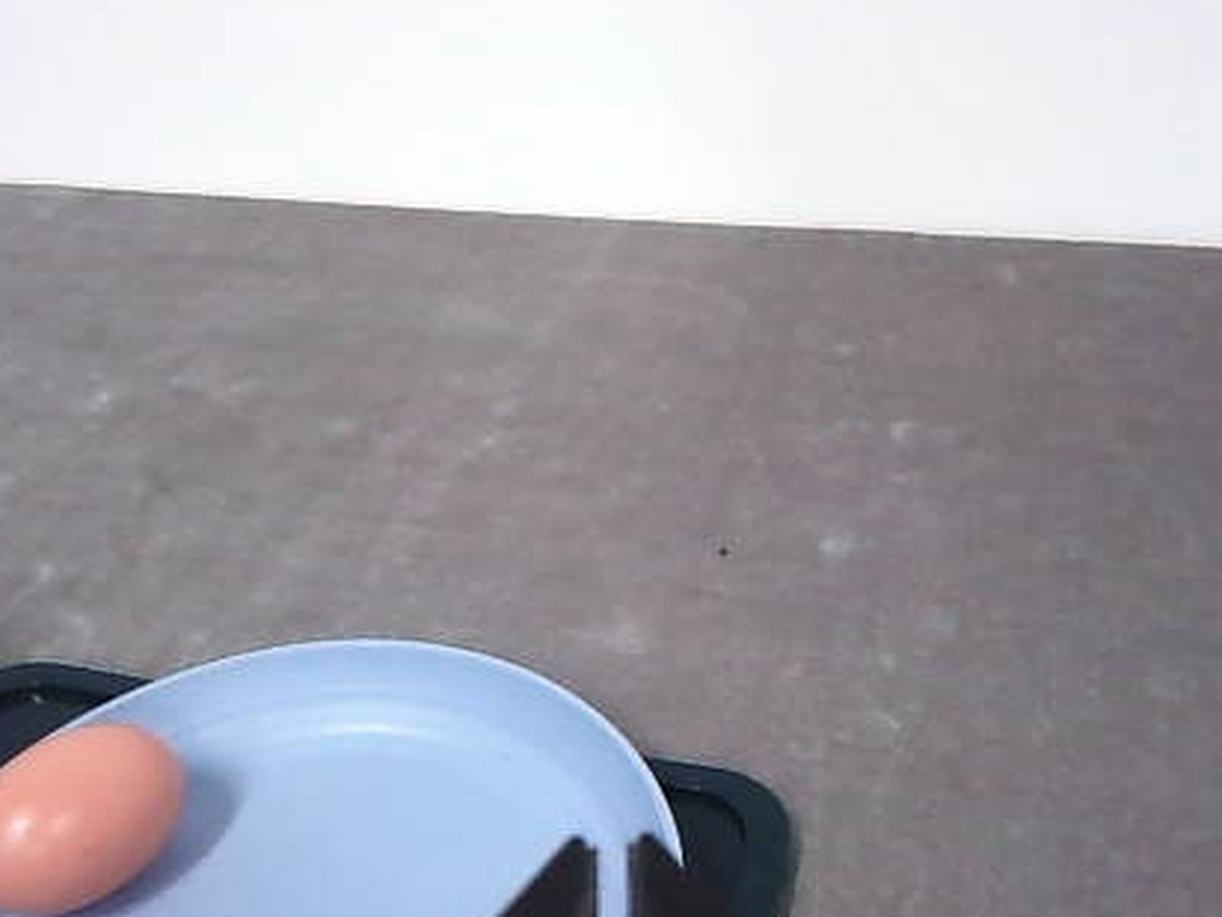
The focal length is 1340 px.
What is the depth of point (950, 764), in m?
0.397
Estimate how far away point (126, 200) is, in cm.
78.8
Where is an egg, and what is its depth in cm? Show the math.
Pixel: (78, 811)
Edges: (31, 749), (111, 888)
Size in pixels = sqrt((111 - 31)^2 + (888 - 749)^2) = 160 px
Real size: about 4.3 cm
Depth = focal length * real size / size in pixels = 1340 * 4.3 / 160 = 36.0 cm
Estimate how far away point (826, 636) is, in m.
0.446
